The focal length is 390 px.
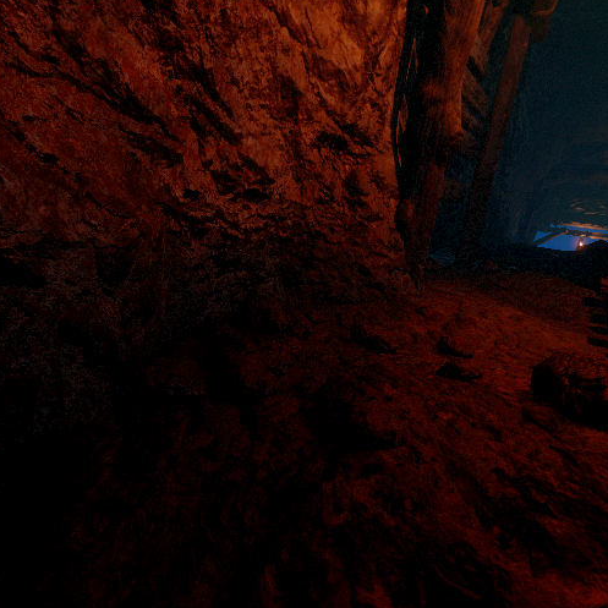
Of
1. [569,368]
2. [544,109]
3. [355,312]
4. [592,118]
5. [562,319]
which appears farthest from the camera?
[592,118]

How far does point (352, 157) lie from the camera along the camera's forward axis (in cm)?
282

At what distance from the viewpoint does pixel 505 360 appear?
2.19 meters

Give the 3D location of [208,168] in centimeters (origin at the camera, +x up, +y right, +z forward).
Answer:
(74, -52, 210)

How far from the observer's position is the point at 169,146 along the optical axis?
72.8 inches

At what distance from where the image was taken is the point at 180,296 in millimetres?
2066

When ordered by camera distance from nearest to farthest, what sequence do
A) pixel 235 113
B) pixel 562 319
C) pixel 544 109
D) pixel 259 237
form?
pixel 235 113, pixel 259 237, pixel 562 319, pixel 544 109

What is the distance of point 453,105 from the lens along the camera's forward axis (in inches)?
110

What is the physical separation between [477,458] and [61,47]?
1.85m

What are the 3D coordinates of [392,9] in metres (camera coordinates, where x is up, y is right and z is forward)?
(1.92, 0.57, 2.61)

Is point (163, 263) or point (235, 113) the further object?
point (235, 113)

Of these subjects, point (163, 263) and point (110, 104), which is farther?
point (163, 263)

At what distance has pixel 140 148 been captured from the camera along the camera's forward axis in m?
1.69

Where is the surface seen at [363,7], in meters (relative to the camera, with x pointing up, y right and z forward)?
(1.84, 0.37, 2.48)

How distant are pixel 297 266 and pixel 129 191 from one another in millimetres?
1442

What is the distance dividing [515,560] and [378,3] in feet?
9.71

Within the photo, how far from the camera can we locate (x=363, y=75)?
104 inches

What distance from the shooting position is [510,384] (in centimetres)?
167

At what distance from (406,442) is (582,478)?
1.45 feet

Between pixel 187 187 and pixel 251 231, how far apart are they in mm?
547

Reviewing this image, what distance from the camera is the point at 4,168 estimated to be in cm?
113

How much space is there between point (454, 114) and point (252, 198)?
156 cm
